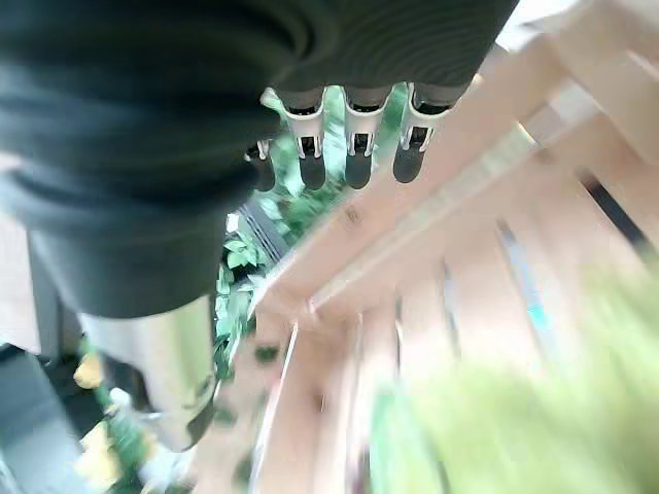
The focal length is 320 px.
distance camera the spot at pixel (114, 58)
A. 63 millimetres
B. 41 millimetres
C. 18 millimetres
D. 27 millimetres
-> B
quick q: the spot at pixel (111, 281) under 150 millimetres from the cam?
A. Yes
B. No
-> A
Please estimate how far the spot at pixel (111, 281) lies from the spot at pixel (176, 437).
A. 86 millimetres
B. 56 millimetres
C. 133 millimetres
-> B
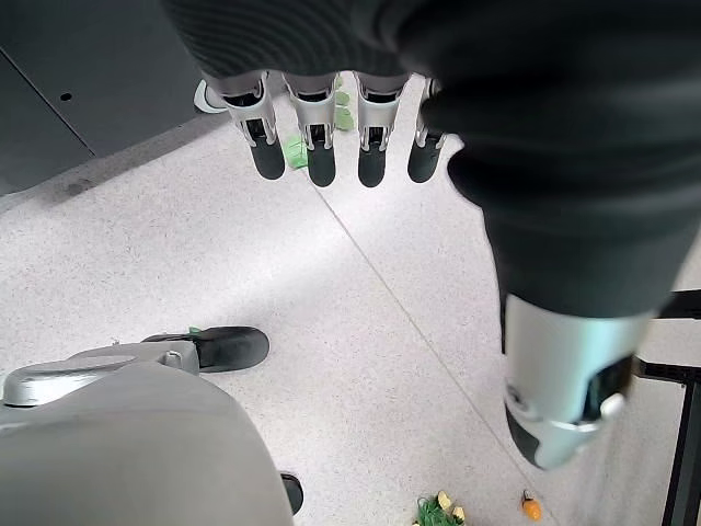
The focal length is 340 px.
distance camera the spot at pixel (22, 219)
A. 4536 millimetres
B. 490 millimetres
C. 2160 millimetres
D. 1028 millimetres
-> B
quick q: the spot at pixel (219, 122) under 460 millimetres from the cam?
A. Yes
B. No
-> B
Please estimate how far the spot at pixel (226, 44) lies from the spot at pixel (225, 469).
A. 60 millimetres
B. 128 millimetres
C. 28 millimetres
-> B
